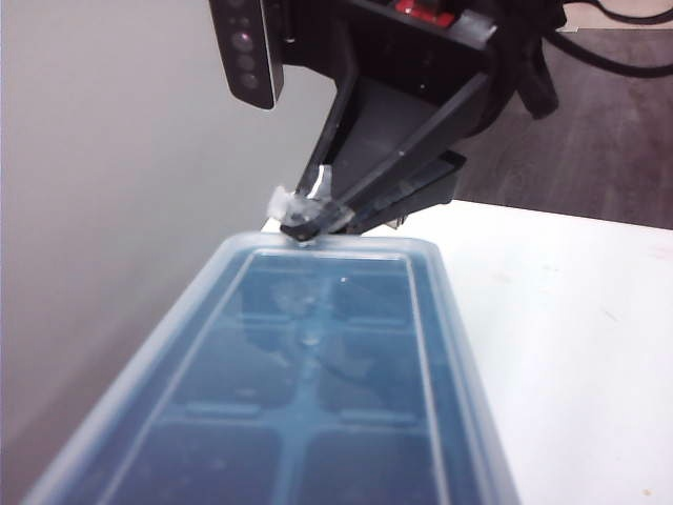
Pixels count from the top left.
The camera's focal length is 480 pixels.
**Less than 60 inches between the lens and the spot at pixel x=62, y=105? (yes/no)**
yes

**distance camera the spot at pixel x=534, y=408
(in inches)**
12.6 inches

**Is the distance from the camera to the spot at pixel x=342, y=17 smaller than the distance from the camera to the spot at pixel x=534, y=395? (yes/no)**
yes

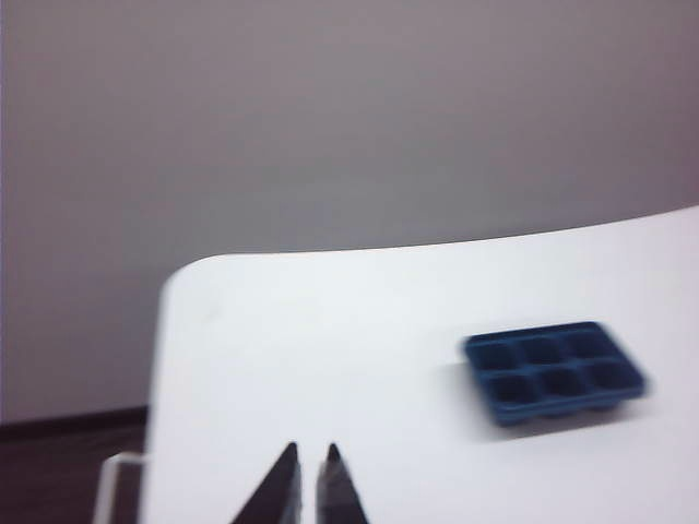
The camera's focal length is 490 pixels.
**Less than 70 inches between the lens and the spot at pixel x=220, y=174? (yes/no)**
yes

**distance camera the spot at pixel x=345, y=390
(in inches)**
13.5 inches

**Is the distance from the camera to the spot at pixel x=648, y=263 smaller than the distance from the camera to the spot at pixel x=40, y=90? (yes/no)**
yes

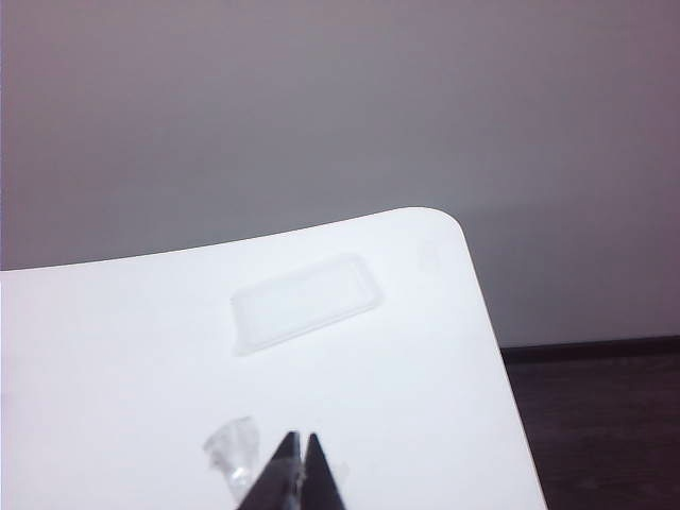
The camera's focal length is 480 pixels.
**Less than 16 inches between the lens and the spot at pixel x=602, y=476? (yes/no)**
no

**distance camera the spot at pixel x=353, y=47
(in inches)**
26.8 inches

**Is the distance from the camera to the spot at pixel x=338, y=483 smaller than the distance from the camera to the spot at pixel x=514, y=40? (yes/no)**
yes

